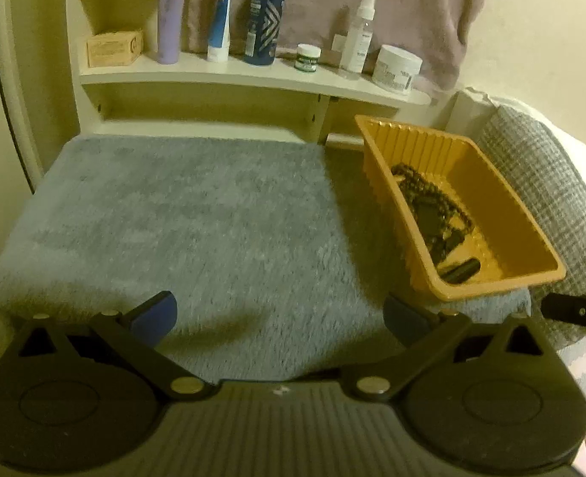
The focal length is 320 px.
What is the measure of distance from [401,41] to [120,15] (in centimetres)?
40.4

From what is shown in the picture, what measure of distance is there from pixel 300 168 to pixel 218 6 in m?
0.225

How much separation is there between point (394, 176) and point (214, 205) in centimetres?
24.0

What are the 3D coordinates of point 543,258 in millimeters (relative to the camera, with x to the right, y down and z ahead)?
(288, 28, 279)

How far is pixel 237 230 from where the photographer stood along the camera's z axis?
29.6 centimetres

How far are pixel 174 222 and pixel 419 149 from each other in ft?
1.094

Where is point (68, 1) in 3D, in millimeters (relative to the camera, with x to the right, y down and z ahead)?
(-245, -255, 204)

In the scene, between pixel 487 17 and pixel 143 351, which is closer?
pixel 143 351

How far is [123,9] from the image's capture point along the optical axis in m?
0.296

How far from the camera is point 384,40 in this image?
0.376m

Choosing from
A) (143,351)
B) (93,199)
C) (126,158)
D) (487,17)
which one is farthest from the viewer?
(487,17)

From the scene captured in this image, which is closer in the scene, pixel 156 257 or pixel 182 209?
pixel 156 257

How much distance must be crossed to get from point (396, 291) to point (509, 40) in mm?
541

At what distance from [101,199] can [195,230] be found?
0.112 metres

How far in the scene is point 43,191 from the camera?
0.271 metres

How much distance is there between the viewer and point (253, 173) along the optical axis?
1.163 feet

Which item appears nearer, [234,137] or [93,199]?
[93,199]

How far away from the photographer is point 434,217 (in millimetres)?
301

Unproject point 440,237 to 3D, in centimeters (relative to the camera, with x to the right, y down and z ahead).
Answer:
(14.5, 0.0, 28.7)

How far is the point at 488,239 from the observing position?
35.9 centimetres

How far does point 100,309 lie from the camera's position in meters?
0.213

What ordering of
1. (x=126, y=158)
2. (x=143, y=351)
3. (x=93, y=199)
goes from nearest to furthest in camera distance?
1. (x=143, y=351)
2. (x=93, y=199)
3. (x=126, y=158)

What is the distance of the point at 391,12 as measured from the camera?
13.54 inches
